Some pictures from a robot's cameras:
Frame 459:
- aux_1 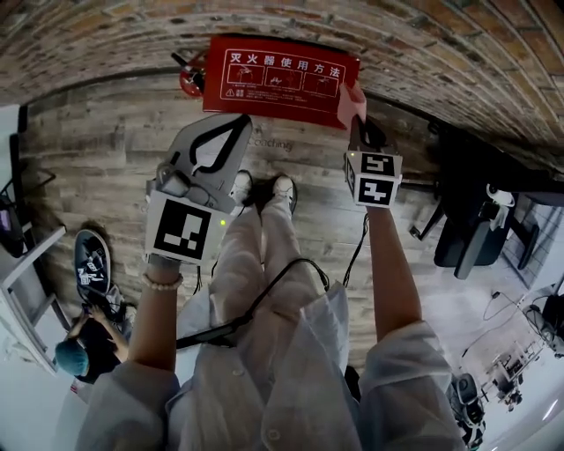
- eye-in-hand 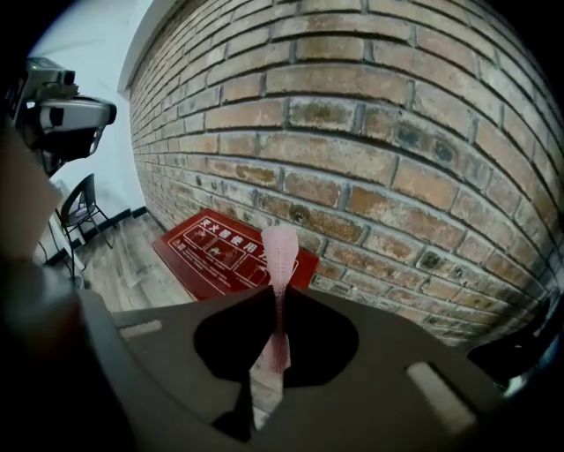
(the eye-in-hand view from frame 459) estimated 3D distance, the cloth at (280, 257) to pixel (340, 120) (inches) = 8
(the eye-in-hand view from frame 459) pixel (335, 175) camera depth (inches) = 8
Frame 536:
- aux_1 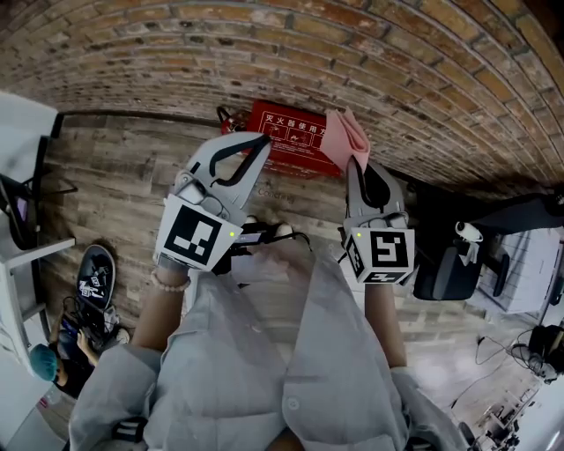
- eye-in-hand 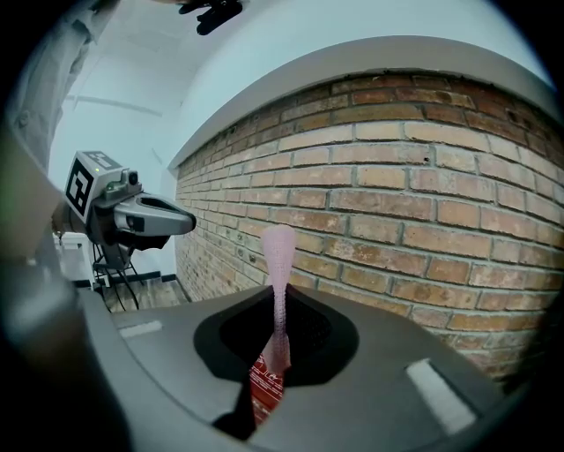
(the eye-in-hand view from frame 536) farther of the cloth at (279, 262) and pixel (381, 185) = pixel (381, 185)
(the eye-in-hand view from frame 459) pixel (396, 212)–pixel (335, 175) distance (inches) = 5
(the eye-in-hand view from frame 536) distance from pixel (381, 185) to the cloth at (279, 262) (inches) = 11
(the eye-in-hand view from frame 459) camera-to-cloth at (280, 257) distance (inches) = 4
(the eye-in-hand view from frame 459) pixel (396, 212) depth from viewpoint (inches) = 7
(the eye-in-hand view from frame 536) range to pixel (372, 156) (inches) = 10
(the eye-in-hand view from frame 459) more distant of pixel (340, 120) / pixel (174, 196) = pixel (174, 196)
